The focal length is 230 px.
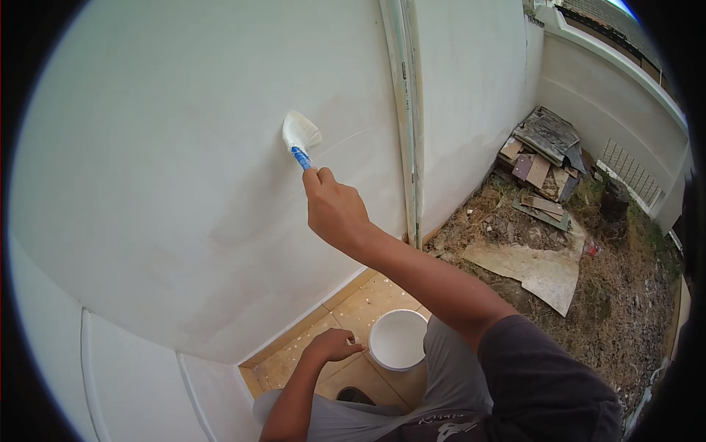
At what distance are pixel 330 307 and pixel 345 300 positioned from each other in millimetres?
67

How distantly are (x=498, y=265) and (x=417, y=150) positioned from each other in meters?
0.709

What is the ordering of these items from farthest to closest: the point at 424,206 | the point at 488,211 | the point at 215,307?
the point at 488,211
the point at 424,206
the point at 215,307

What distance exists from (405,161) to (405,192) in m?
0.123

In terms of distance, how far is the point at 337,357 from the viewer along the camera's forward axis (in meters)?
0.392

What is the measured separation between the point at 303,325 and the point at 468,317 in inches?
27.58

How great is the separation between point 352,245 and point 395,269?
2.53 inches

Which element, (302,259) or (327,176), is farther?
(302,259)

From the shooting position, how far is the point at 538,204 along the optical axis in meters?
1.028

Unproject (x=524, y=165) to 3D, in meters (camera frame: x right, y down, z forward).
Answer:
(1.118, -0.395, 1.137)

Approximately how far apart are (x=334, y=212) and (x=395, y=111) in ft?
1.169

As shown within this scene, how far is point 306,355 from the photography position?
0.369 metres

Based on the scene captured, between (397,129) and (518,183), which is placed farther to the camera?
(518,183)

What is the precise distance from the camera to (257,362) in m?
0.756

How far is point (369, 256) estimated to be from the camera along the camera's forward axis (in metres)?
0.294

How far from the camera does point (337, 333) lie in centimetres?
44.2

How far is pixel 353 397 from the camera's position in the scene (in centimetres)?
58.4

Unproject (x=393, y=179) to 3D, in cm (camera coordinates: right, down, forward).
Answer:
(11.4, -13.2, 64.3)

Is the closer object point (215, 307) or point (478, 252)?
point (215, 307)

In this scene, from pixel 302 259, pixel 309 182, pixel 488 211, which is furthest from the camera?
pixel 488 211

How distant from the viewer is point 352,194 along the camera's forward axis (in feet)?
1.027

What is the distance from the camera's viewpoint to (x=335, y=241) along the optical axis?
30.3 cm

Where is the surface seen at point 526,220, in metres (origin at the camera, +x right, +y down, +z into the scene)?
(0.988, -0.032, 1.025)
